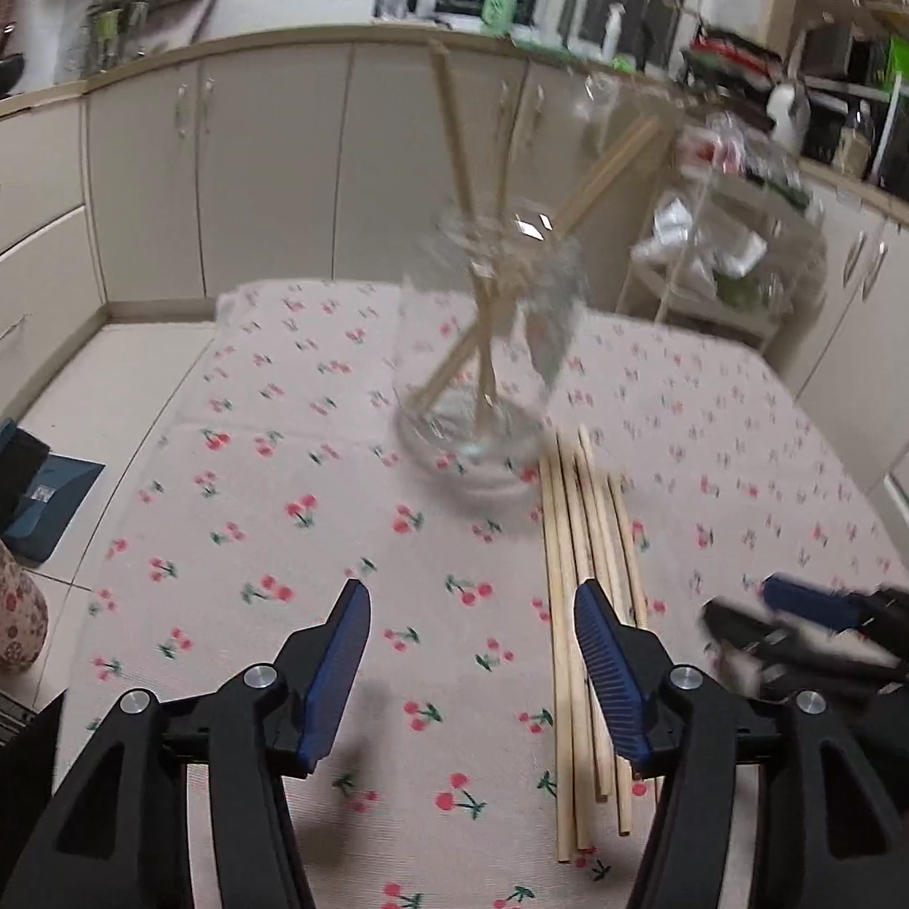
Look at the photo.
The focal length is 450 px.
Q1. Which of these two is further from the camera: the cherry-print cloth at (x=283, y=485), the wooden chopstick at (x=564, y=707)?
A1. the cherry-print cloth

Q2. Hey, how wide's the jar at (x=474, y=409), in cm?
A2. 7.9 cm

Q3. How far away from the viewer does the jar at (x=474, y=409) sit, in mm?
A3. 213 mm

